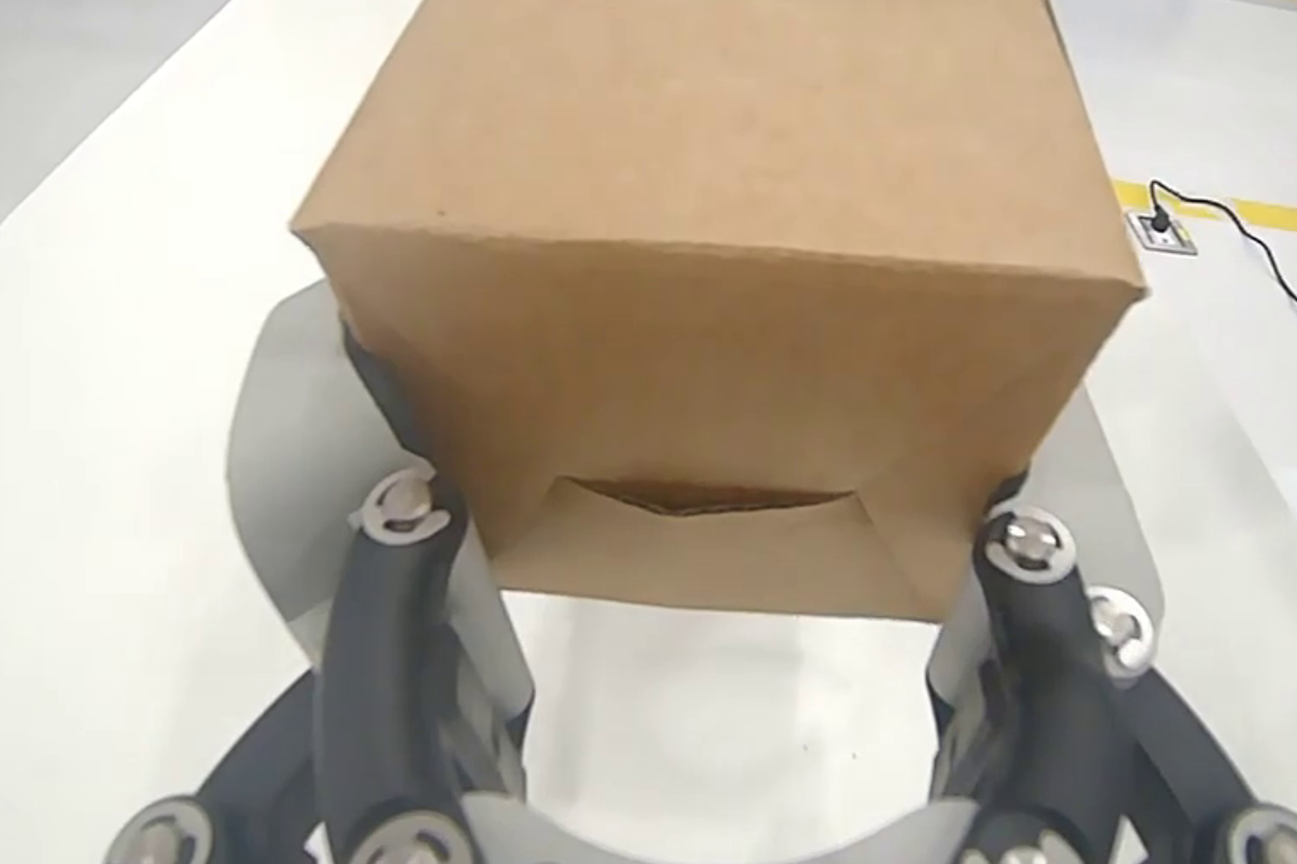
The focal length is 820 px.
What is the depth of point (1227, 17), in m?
2.63
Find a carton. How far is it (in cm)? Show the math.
Position in the image: (719, 224)
Endpoints: (298, 210), (1143, 285)
Span in pixels = sqrt((1143 - 298)^2 + (285 - 210)^2) = 848 px
Actual span ≈ 8.0 cm
Distance = focal length * actual span / span in pixels = 820 * 8.0 / 848 = 7.7 cm
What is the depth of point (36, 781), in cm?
20.9
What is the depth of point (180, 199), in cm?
38.7
